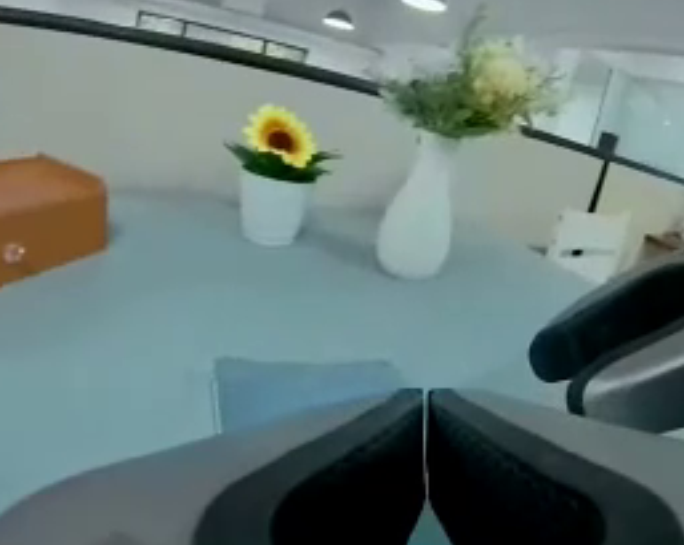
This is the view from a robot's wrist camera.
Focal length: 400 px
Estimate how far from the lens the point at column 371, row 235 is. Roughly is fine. 68 centimeters
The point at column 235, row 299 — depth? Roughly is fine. 42 centimeters
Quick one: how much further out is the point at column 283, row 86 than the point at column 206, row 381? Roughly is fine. 36 centimeters
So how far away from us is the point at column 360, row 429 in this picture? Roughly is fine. 9 centimeters
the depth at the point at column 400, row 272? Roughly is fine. 54 centimeters
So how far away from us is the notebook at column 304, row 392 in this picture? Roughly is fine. 30 centimeters
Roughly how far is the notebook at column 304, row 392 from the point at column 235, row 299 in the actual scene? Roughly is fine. 16 centimeters
